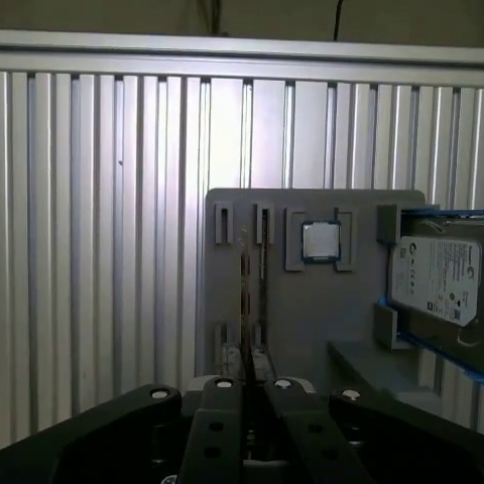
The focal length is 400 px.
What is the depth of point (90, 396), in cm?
37.9
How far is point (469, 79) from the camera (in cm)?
36.6
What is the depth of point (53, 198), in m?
0.368
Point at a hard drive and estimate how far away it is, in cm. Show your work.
Location: (462, 289)
Edges: (462, 212), (462, 365)
Size in pixels = 365 − 212 = 153 px
Actual size ≈ 10.4 cm
Depth = focal length × actual size / size in pixels = 400 × 10.4 / 153 = 27.2 cm
